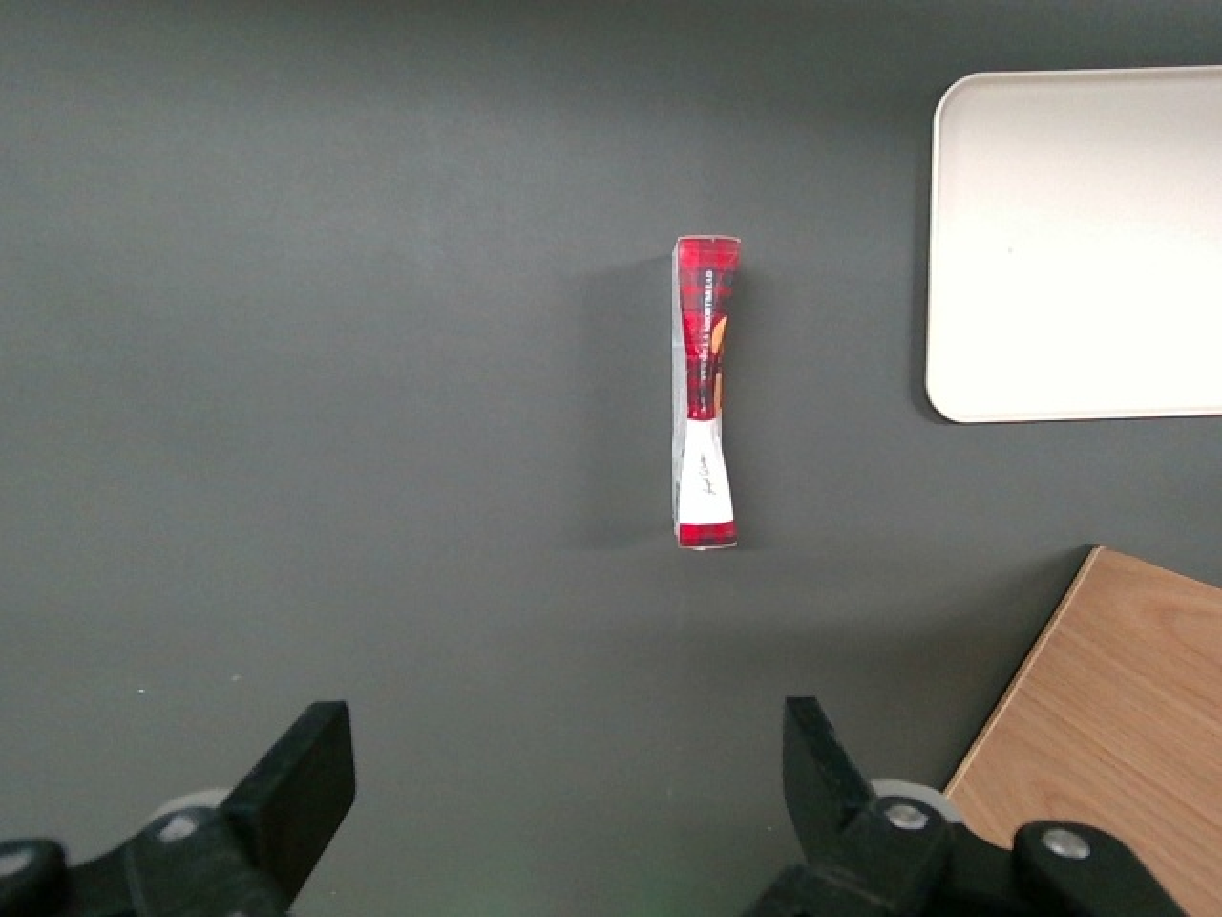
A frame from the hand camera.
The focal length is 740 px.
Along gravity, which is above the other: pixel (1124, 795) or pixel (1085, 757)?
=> pixel (1124, 795)
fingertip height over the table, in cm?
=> 45 centimeters
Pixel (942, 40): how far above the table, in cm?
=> 0 centimeters
